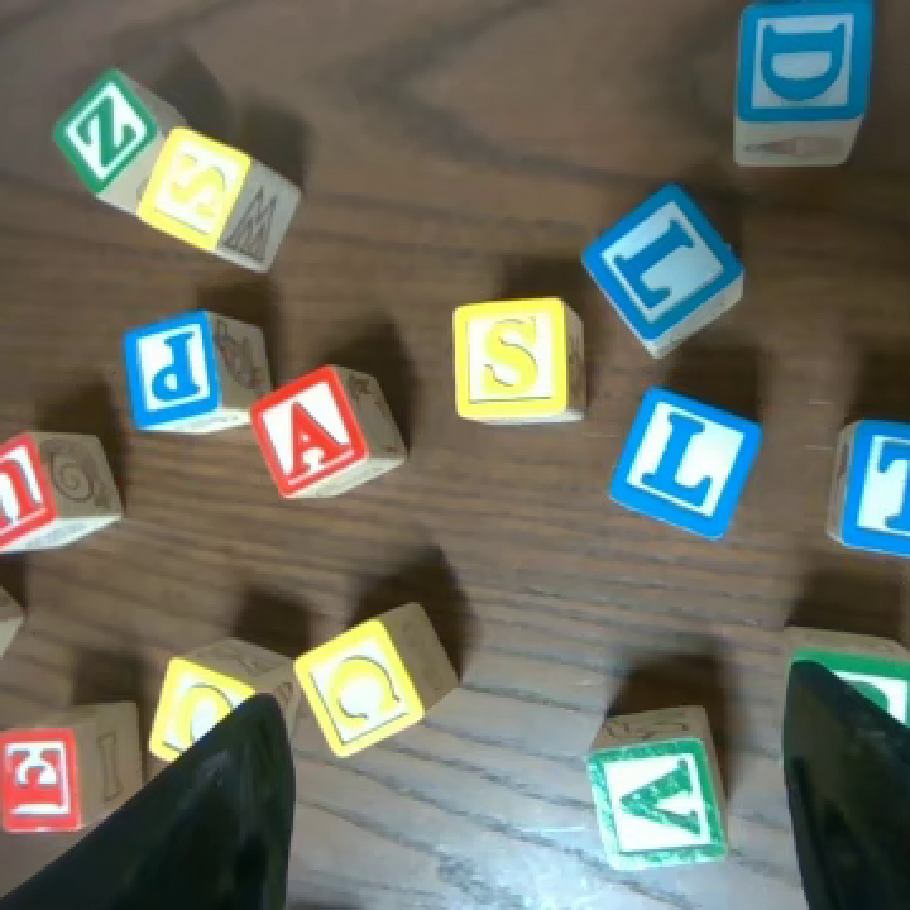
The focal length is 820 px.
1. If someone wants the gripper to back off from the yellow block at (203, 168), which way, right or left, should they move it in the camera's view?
right
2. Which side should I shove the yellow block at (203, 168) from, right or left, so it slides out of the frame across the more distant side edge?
left
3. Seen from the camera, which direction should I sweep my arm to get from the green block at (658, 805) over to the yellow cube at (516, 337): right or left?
left
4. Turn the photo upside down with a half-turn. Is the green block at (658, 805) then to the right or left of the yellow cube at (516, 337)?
left
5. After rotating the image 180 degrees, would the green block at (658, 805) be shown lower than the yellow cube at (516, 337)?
no
